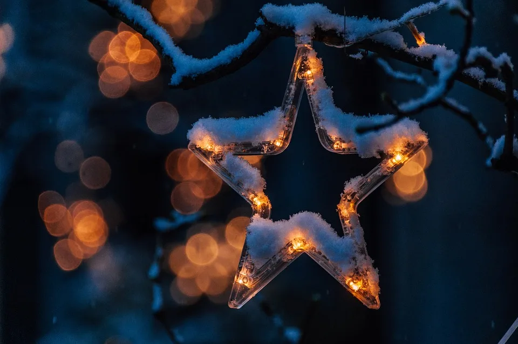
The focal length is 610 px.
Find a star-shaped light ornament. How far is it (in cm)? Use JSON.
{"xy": [304, 226], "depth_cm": 52.7}
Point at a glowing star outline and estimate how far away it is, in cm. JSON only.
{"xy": [346, 206], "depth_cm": 54.5}
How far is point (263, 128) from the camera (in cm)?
53.4
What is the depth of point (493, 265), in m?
0.752
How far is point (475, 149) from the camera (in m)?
0.774
